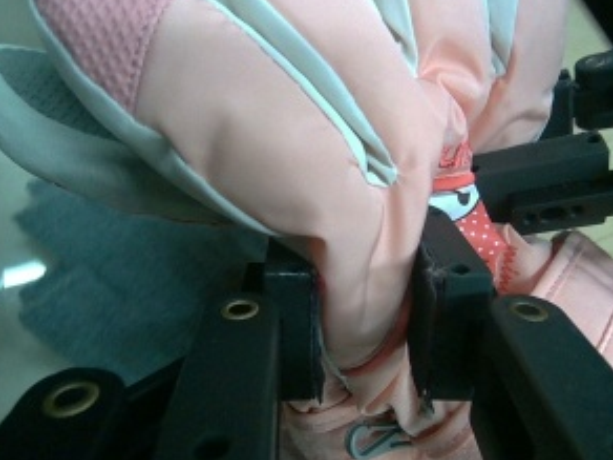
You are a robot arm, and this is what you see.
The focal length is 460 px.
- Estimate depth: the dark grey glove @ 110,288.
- 17.6 cm
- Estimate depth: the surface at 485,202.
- 11.8 cm
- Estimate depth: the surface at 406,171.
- 7.9 cm
